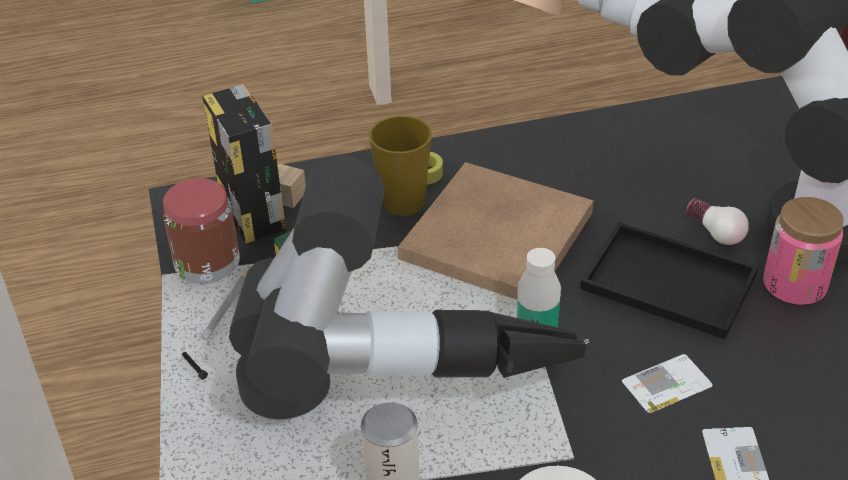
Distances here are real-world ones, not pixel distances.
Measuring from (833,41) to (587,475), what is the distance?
56.7cm

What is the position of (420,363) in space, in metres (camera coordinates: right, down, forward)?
(-0.003, 0.120, 1.151)

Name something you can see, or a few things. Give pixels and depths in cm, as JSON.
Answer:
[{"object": "bulb", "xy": [720, 221], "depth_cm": 144.5}]

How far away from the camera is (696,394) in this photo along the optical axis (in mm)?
1291

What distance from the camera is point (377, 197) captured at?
1.13 meters

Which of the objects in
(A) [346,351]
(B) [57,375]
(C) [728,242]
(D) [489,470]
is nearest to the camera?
(A) [346,351]

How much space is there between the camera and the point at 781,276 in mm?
1370

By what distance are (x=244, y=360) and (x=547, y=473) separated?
0.35 metres

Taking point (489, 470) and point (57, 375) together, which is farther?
point (57, 375)

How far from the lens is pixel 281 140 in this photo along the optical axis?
10.120 feet

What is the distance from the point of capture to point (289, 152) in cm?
304.5

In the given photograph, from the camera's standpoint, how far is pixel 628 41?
340.5 centimetres

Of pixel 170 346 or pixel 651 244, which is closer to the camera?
pixel 170 346

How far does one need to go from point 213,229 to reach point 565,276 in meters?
0.42

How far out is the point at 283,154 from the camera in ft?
9.97

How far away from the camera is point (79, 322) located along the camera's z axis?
260.0cm

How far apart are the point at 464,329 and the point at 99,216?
1.91 metres

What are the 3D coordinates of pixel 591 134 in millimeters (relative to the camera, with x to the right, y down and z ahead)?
(234, -147, 1650)
